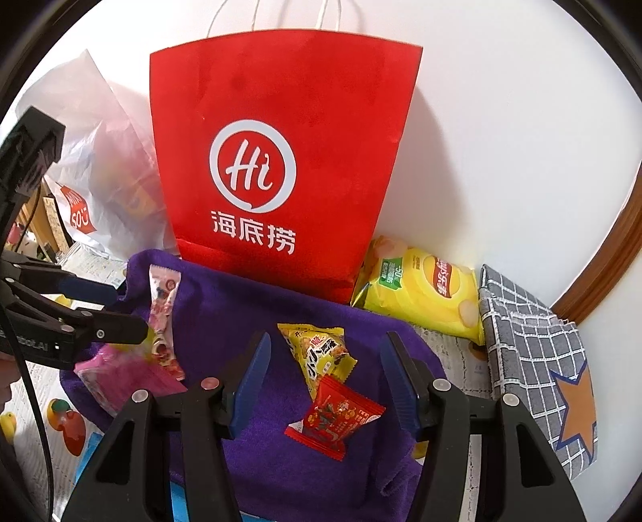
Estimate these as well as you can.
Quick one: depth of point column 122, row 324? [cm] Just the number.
10.7
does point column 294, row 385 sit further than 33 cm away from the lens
No
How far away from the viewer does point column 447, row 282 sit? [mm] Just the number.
286
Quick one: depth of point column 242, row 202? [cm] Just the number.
20.8
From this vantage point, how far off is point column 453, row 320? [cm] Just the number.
26.7
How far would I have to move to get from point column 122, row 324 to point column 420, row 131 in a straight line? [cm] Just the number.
31.7
